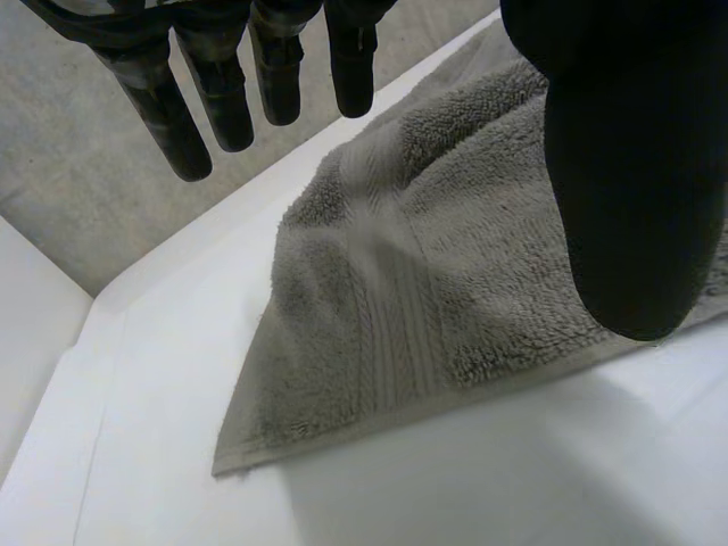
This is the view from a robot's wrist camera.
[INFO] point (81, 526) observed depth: 8 inches
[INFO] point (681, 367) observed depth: 5 inches
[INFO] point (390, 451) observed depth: 6 inches
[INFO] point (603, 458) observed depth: 4 inches
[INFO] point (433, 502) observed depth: 5 inches
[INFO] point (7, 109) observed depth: 18 inches
